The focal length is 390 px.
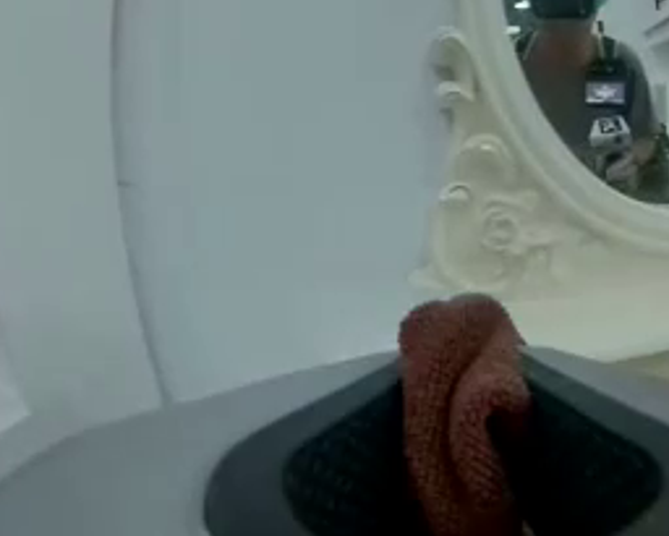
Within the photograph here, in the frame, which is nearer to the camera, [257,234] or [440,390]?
[440,390]

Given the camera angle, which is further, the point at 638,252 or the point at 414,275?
the point at 414,275

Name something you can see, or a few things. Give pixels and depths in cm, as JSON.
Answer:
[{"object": "rust-red cloth", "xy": [466, 398], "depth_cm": 9.0}]

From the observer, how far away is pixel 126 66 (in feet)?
1.974

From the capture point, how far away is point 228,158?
57.7cm

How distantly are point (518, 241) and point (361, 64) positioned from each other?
30.0cm

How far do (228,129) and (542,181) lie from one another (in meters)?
0.437

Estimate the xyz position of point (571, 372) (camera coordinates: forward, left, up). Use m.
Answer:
(0.089, -0.056, -0.029)

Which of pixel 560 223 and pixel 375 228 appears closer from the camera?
pixel 560 223

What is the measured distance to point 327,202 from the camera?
1.774 ft

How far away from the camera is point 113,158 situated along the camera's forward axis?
0.647 m

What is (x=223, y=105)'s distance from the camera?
0.556m

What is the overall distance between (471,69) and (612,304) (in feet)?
1.052

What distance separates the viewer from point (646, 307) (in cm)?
35.6

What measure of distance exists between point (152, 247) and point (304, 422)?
0.670 m

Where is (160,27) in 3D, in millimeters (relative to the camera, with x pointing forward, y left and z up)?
(560, 299, 355)

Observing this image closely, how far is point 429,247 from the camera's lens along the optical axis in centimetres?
46.4

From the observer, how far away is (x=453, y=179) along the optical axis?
1.411ft
